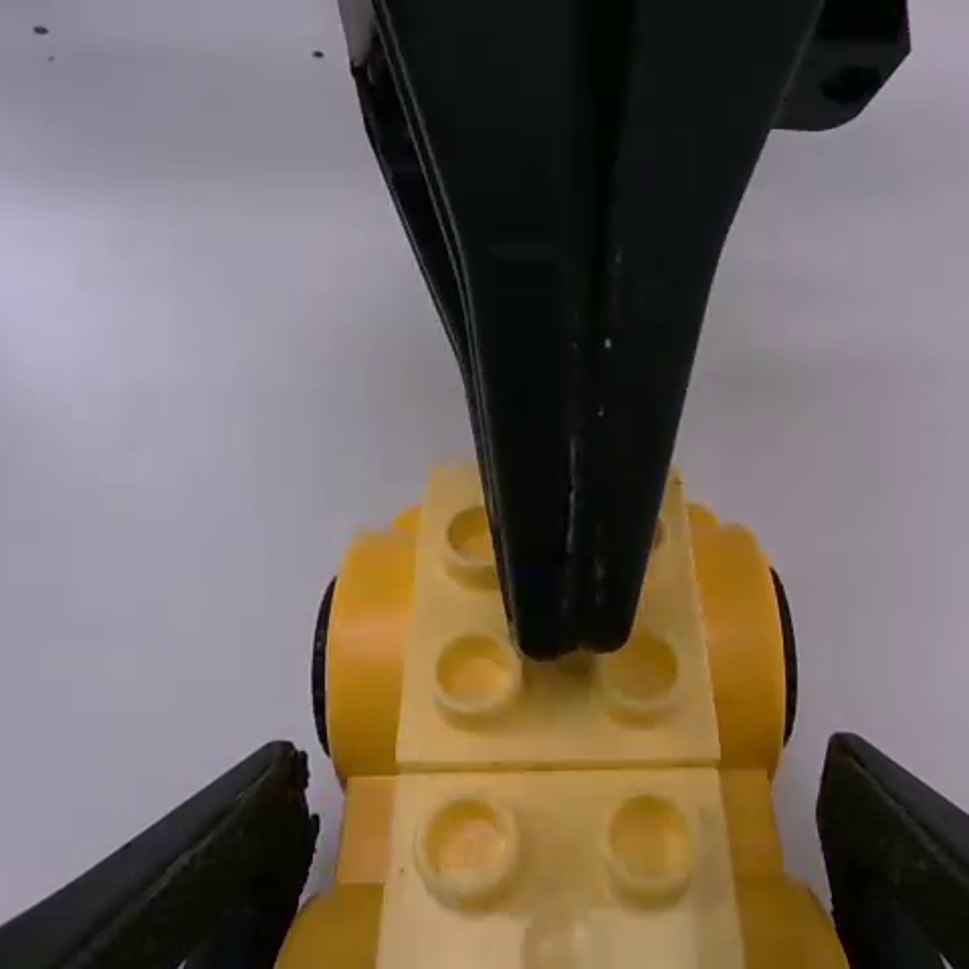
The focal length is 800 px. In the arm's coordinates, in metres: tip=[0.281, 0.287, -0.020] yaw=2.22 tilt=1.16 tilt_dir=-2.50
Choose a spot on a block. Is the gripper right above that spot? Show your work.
Block: at (531, 869)
Where the gripper would land: (565, 783)
Error right in the image: about -0.003 m
Error up in the image: about -0.017 m
Image right, in the arm's axes = (cos(yaw), sin(yaw)) = (cos(2.22), sin(2.22)) = (-0.605, 0.797)
Image up, in the arm's axes = (-sin(yaw), cos(yaw)) = (-0.797, -0.605)
Move = error right * image right + error up * image up = -0.003 * (-0.605, 0.797) + (-0.017) * (-0.797, -0.605) = (0.015, 0.008) m
Target = tip + move = (0.281, 0.287) + (0.015, 0.008) = (0.296, 0.295) m
Distance to move = sqrt(0.015^2 + 0.008^2) = 0.017 m
Lined up (within 0.02 m)? 0.017 < 0.02, so yes
